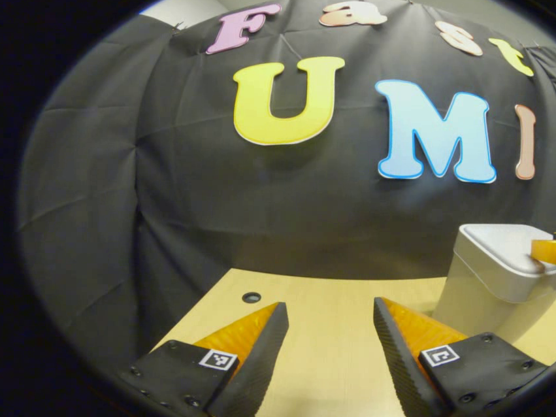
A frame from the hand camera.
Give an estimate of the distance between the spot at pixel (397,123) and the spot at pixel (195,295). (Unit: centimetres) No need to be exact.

I get 101 cm.

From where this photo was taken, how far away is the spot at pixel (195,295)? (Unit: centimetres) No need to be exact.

Roughly 78 cm.

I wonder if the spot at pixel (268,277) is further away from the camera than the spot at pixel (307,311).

Yes.

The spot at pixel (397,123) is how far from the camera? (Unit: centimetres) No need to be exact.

It's about 42 cm away.

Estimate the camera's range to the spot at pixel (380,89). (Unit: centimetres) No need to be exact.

41 cm from the camera.

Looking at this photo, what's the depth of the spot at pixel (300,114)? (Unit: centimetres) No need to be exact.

51 cm, roughly.

